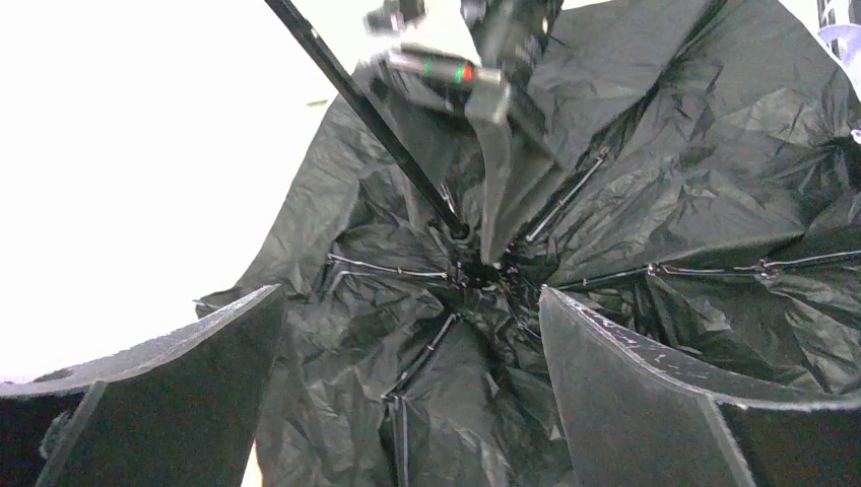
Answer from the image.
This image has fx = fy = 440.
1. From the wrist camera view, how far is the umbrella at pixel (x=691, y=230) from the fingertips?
30.9 cm from the fingertips.
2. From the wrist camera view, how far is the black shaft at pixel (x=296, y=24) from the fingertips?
13.0 cm from the fingertips.
